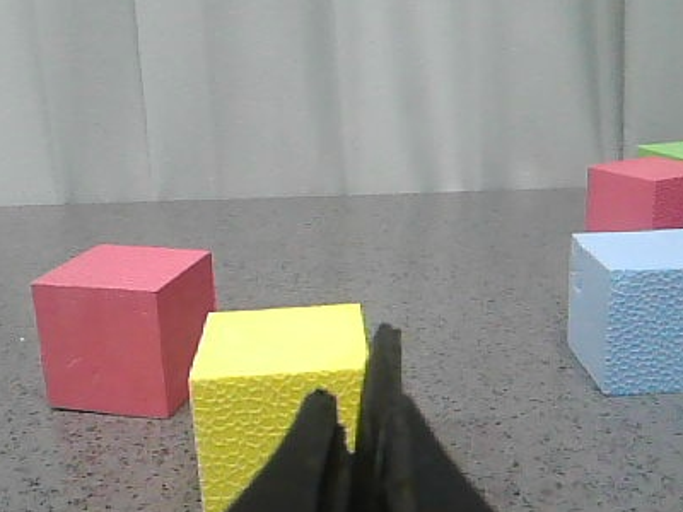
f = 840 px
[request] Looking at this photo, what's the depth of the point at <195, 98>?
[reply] Approximately 0.776 m.
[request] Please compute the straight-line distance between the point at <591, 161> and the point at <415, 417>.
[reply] 0.718 m or so.
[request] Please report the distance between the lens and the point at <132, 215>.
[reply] 0.759 m from the camera.
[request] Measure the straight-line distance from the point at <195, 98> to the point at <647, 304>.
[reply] They're about 0.519 m apart.
